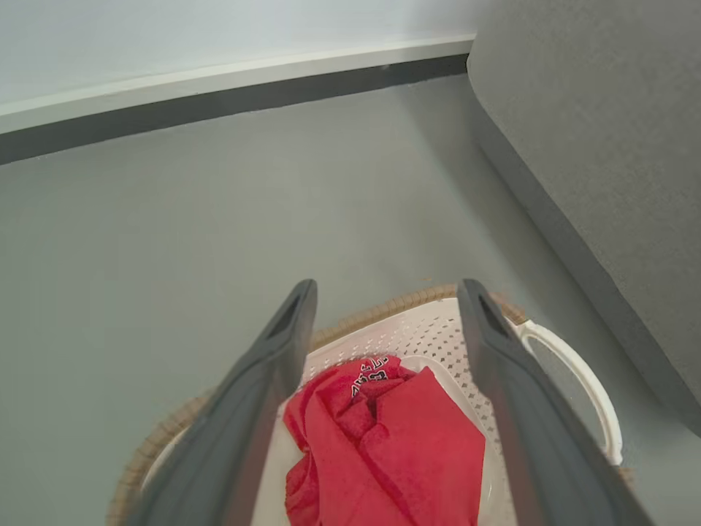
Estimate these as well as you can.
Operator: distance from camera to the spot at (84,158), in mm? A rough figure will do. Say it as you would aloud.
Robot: Four hundred forty-five millimetres
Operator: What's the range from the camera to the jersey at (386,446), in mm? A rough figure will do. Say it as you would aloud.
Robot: Two hundred sixty-five millimetres
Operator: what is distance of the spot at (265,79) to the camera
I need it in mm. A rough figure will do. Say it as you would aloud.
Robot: Four hundred sixty-two millimetres
